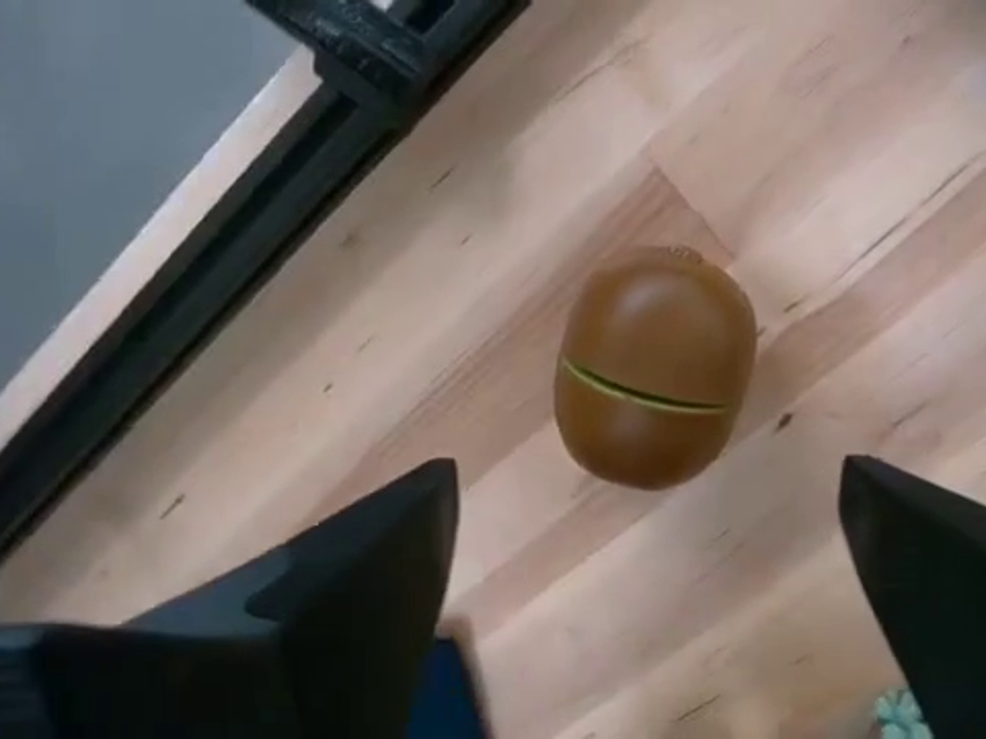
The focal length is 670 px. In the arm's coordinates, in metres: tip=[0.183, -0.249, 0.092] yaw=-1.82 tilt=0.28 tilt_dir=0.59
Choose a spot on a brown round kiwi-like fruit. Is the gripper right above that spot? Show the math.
Brown round kiwi-like fruit: at (656, 358)
Spot straight below the gripper: (686, 406)
Error right in the picture ≈ -0.008 m
Error up in the picture ≈ 0.011 m
Picture right, in the arm's axes = (cos(yaw), sin(yaw)) = (cos(-1.82), sin(-1.82)) = (-0.247, -0.969)
Picture up, in the arm's axes = (-sin(yaw), cos(yaw)) = (0.969, -0.247)
Move = error right × picture right + error up × picture up = -0.008 × (-0.247, -0.969) + 0.011 × (0.969, -0.247) = (0.013, 0.005) m
New position = tip + move = (0.183, -0.249) + (0.013, 0.005) = (0.196, -0.244) m
Distance to move = √(0.013² + 0.005²) = 0.014 m
Lined up (within 0.02 m)? 0.014 < 0.02, so yes
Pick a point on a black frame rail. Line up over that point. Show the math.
Black frame rail: at (397, 52)
Spot straight below the gripper: (686, 406)
Error right in the picture ≈ -0.081 m
Error up in the picture ≈ 0.091 m
Picture right, in the arm's axes = (cos(yaw), sin(yaw)) = (cos(-1.82), sin(-1.82)) = (-0.247, -0.969)
Picture up, in the arm's axes = (-sin(yaw), cos(yaw)) = (0.969, -0.247)
Move = error right × picture right + error up × picture up = -0.081 × (-0.247, -0.969) + 0.091 × (0.969, -0.247) = (0.108, 0.056) m
New position = tip + move = (0.183, -0.249) + (0.108, 0.056) = (0.291, -0.193) m
Distance to move = √(0.108² + 0.056²) = 0.122 m
Lined up already (within 0.02 m)? 0.122 ≥ 0.02, so no
